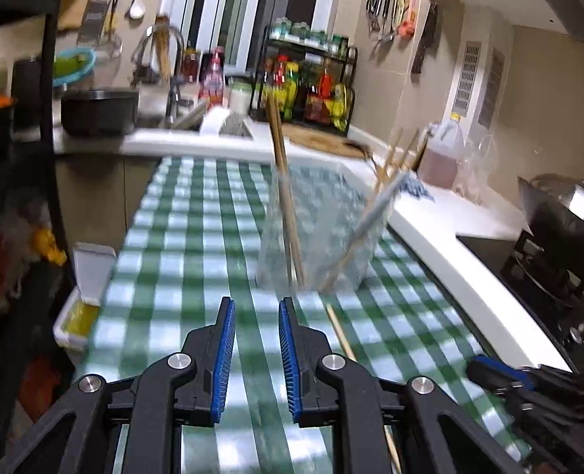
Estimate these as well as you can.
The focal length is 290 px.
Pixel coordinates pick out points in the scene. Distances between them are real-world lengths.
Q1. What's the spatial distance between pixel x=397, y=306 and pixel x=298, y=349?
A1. 13.6 in.

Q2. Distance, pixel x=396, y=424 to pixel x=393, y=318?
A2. 12.8 in.

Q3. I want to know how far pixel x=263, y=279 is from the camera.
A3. 14.0 in.

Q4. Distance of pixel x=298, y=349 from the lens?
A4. 3.4 in.

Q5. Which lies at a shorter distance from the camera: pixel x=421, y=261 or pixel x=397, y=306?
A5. Pixel x=397, y=306.

